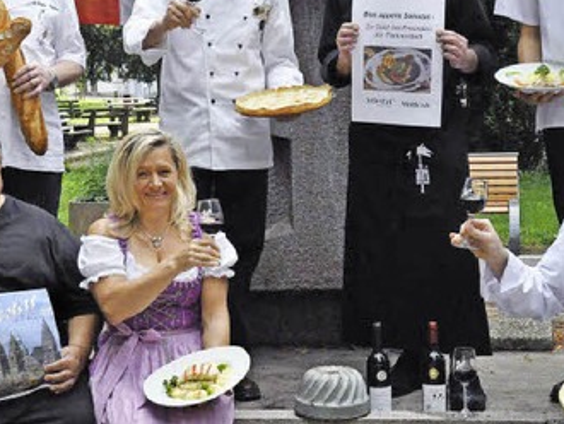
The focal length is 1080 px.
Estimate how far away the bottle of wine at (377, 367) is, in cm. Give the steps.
Endpoints: (379, 321), (379, 414)
Real size ≈ 36.4 cm
Apparent size = 414 - 321 = 93 px
Depth = focal length · real size / apparent size = 1080 · 36.4 / 93 = 422.7 cm
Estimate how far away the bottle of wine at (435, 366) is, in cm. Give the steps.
Endpoints: (437, 321), (433, 413)
Real size ≈ 35.9 cm
Apparent size = √((437 - 433)² + (413 - 321)²) = 92 px
Depth = focal length · real size / apparent size = 1080 · 35.9 / 92 = 421.4 cm
